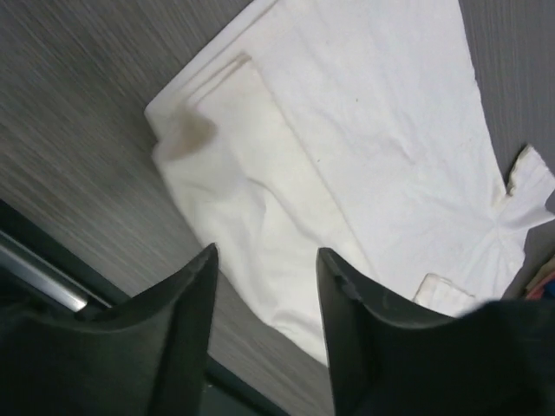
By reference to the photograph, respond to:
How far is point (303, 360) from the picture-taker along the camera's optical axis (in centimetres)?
39.4

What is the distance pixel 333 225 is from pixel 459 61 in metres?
0.222

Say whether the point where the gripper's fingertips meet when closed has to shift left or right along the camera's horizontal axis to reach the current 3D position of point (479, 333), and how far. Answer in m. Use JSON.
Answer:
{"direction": "right", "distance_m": 0.027}

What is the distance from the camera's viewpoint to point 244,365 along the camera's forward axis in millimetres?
348

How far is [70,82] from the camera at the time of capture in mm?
193

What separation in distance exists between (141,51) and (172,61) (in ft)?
0.061

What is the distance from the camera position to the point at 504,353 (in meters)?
0.036

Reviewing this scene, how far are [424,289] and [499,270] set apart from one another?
0.215 m

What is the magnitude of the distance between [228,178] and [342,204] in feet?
0.417

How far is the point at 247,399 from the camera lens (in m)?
0.368

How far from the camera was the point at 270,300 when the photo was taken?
334 millimetres

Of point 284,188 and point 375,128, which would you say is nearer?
point 284,188

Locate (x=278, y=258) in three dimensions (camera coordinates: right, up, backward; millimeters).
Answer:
(1, -46, -321)

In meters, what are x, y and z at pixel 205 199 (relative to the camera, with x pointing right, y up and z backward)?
(-0.056, 0.008, -0.262)

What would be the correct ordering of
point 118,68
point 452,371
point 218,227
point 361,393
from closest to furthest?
point 452,371, point 361,393, point 118,68, point 218,227

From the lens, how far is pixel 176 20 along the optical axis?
210 millimetres

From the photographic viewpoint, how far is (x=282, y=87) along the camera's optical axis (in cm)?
26.3

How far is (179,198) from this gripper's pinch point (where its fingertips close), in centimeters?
12.6

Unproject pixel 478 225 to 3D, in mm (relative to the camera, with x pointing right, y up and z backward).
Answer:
(294, -23, -497)

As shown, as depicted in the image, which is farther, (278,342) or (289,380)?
(289,380)

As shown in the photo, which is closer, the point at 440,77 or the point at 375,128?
the point at 375,128

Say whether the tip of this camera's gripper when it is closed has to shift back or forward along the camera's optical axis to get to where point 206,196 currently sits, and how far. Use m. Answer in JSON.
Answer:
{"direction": "forward", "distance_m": 0.112}

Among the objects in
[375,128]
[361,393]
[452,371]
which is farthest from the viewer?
[375,128]

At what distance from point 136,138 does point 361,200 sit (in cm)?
22.3

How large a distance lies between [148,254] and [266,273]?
0.111m

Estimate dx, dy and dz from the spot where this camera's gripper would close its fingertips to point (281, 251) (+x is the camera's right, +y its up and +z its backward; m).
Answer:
(0.006, -0.021, -0.170)

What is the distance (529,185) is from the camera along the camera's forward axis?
541 mm
